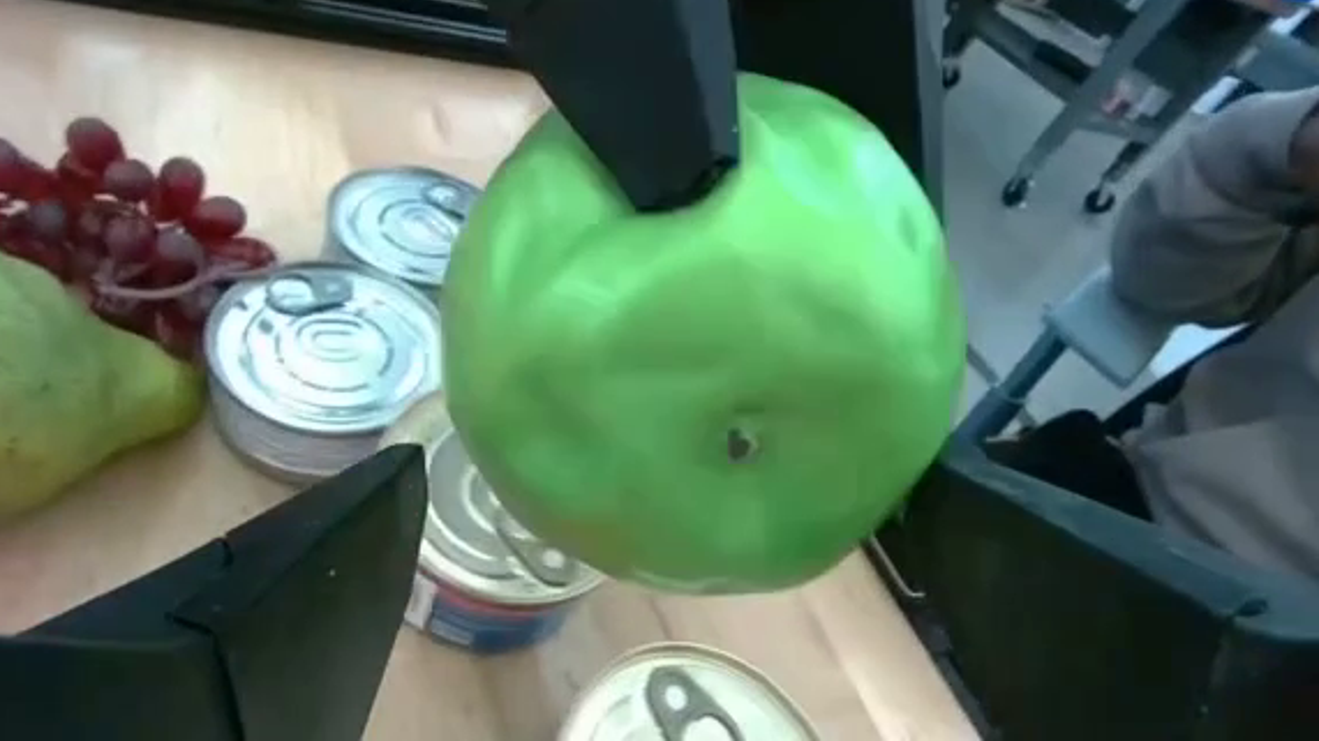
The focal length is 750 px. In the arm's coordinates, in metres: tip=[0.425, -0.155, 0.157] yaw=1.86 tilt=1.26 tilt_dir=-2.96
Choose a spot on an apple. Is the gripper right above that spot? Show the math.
Apple: at (708, 372)
Where the gripper would land: (655, 463)
Gap right in the picture: about -0.005 m (measured in the arm's xy plane; from this camera angle, the point appears right of the landing spot)
Gap up in the picture: about -0.010 m (measured in the arm's xy plane; from this camera angle, the point appears above the landing spot)
Picture right, in the arm's axes = (cos(yaw), sin(yaw)) = (cos(1.86), sin(1.86)) = (-0.285, 0.958)
Picture up, in the arm's axes = (-sin(yaw), cos(yaw)) = (-0.958, -0.285)
Move = gap right * picture right + gap up * picture up = -0.005 * (-0.285, 0.958) + (-0.010) * (-0.958, -0.285) = (0.011, -0.002) m
Goal = tip + move = (0.425, -0.155) + (0.011, -0.002) = (0.436, -0.157) m
Length of the move = sqrt(0.011^2 + (-0.002)^2) = 0.011 m
Lined up (within 0.02 m)? 0.011 < 0.02, so yes
